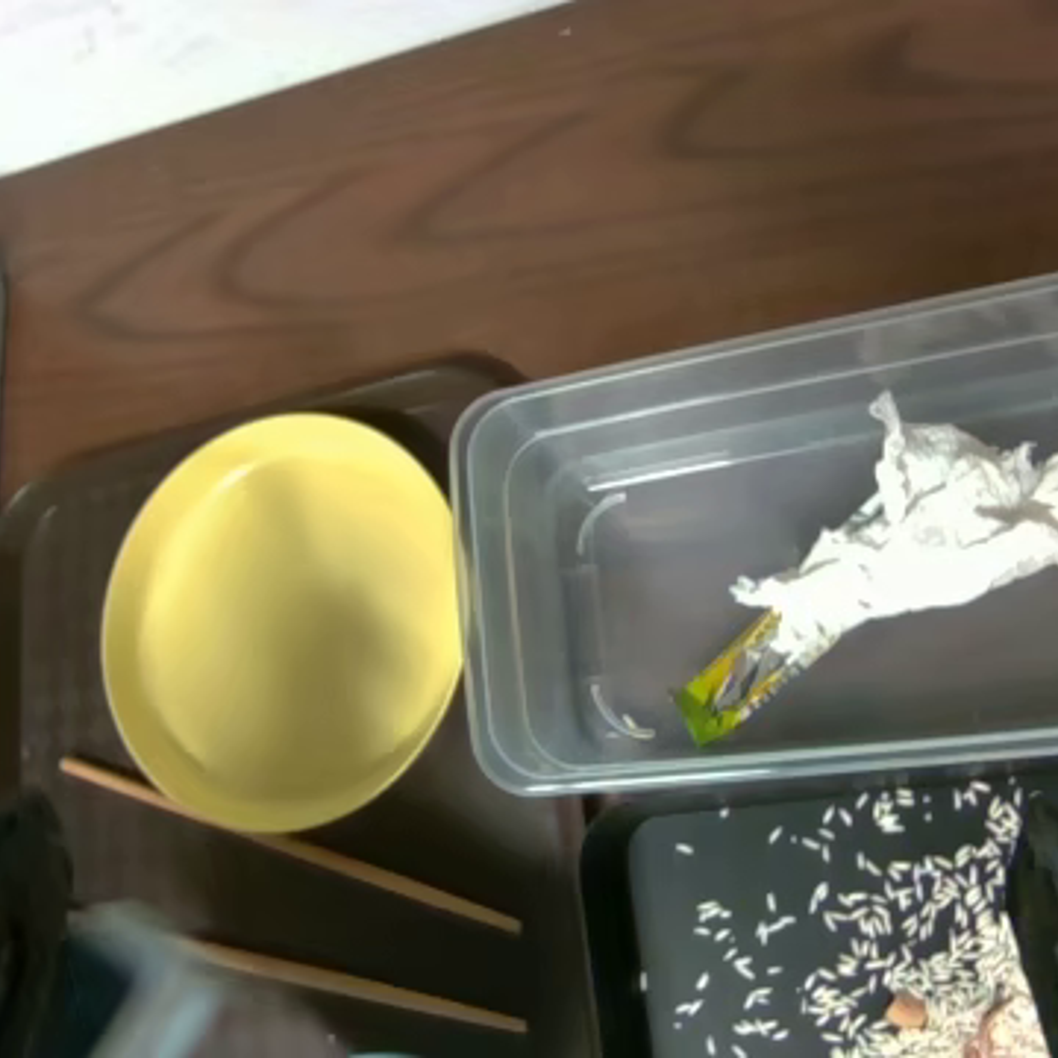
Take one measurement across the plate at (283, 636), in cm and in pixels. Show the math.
Physical size: about 18.6 cm
Edge pixels: (280, 415), (280, 830)
Apparent size = 830 - 415 = 415 px
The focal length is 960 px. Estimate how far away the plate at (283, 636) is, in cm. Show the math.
Depth = focal length * physical size / apparent size = 960 * 18.6 / 415 = 43.0 cm
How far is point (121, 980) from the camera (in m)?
0.265
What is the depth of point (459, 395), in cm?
43.7
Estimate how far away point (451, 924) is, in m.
0.389
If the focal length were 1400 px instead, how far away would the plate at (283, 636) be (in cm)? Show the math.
Depth = focal length * physical size / apparent size = 1400 * 18.6 / 415 = 62.7 cm
